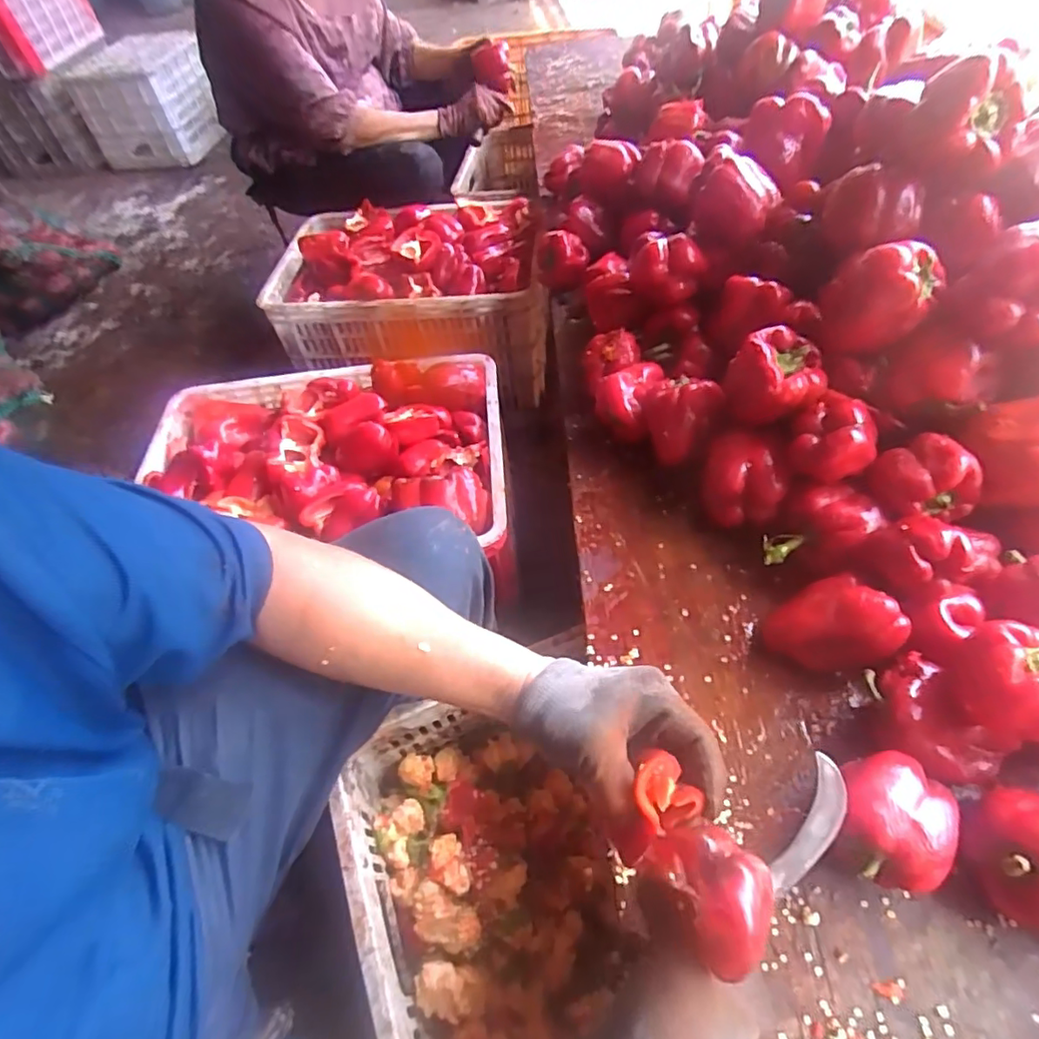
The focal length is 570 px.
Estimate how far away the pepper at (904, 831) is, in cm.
39.9
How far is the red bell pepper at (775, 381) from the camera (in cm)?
54.1
